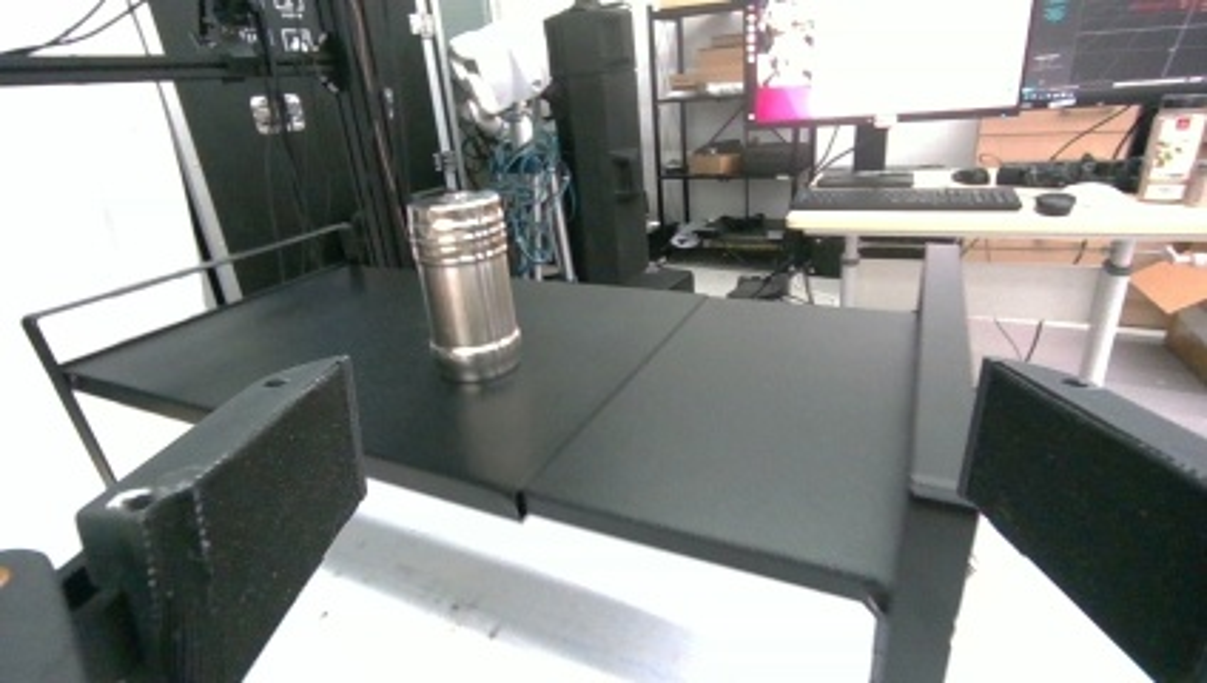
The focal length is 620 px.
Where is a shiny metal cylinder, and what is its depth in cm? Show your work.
Pixel: (459, 229)
Edge pixels: (452, 195), (477, 378)
Apparent span = √((477 − 452)² + (378 − 195)²) = 185 px
Real span ≈ 8.0 cm
Depth = focal length × real span ÷ apparent span = 620 × 8.0 ÷ 185 = 26.8 cm
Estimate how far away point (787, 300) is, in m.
1.72
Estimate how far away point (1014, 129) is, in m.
1.96
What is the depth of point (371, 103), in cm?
130.7
